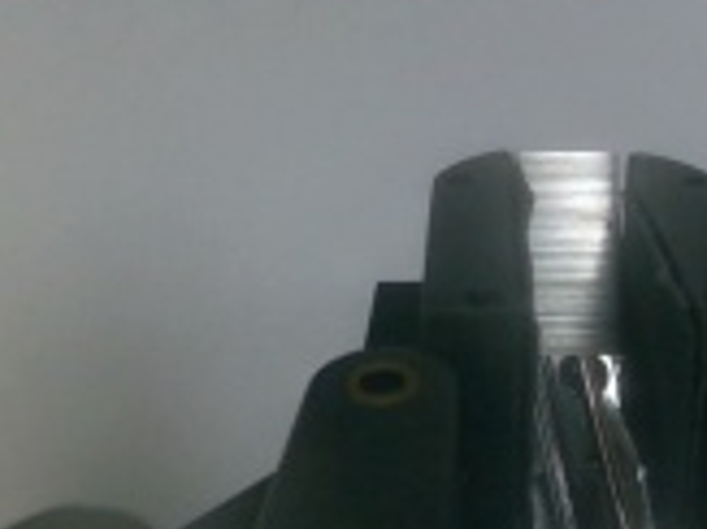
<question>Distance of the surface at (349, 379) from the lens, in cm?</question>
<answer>7.0</answer>
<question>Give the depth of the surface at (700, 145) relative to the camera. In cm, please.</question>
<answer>17.5</answer>
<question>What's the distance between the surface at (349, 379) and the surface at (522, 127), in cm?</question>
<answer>12.2</answer>
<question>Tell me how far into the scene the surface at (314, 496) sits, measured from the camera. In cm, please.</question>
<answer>6.0</answer>
